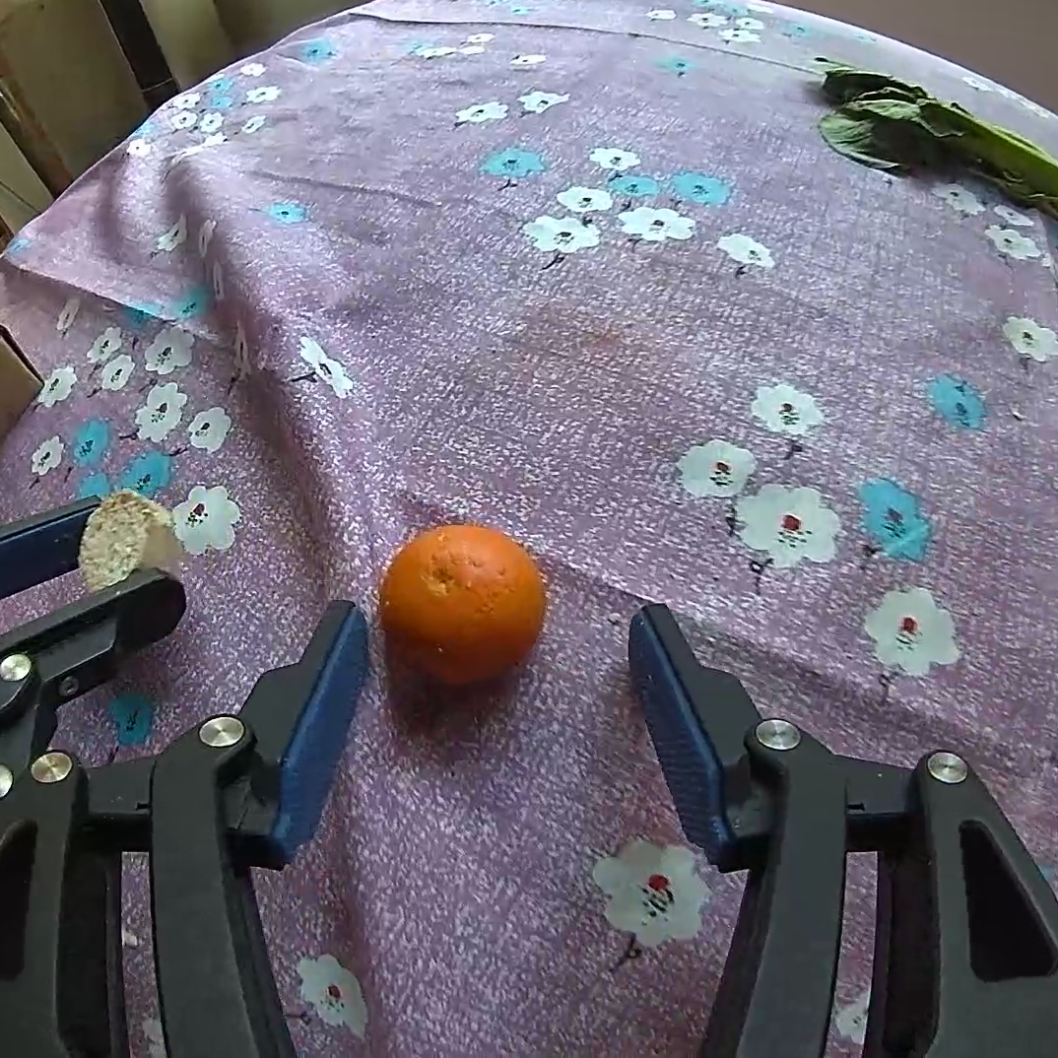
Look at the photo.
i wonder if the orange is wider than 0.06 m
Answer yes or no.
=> no
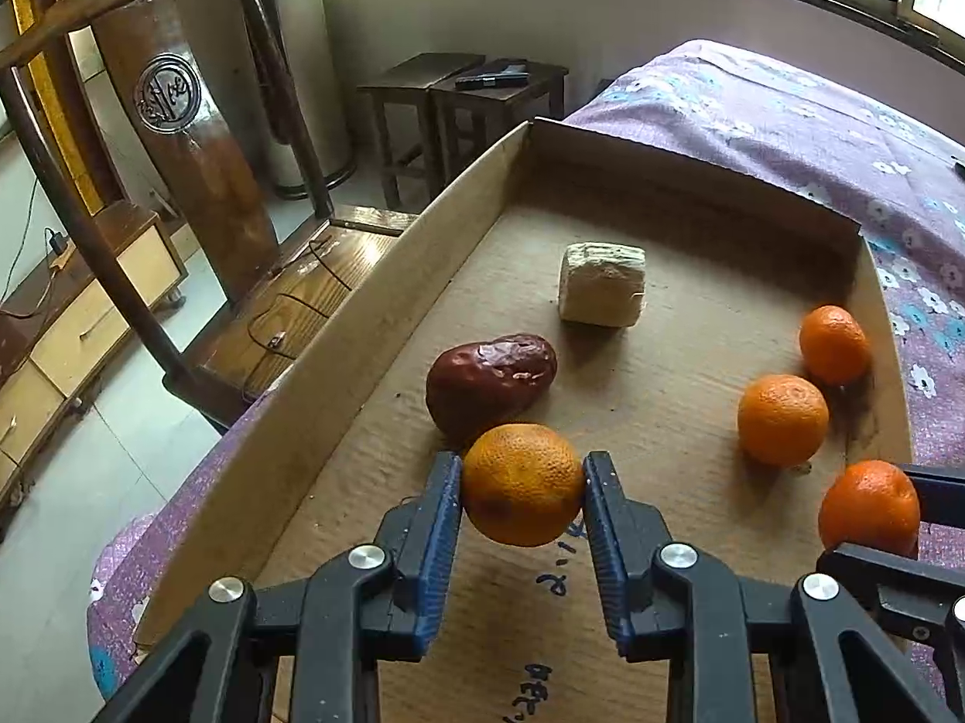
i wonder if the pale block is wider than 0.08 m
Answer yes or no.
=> no
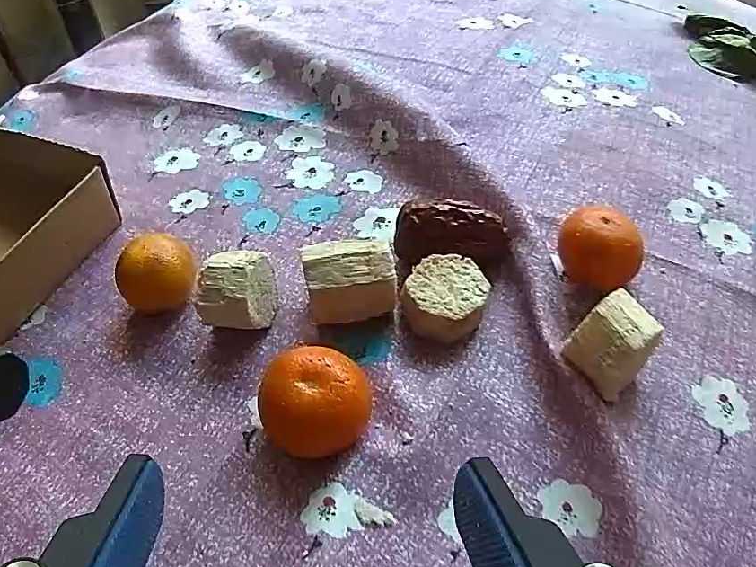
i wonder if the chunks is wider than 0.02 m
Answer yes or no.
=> yes
